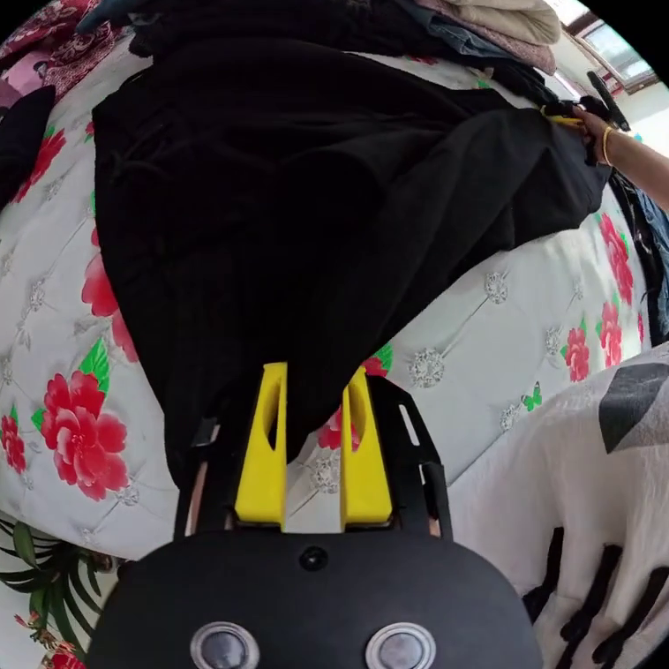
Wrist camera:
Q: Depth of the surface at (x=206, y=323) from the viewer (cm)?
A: 16.5 cm
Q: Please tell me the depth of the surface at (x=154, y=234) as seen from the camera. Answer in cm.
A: 15.8 cm
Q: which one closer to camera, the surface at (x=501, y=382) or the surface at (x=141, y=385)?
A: The surface at (x=141, y=385)
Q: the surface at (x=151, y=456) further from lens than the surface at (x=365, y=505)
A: Yes
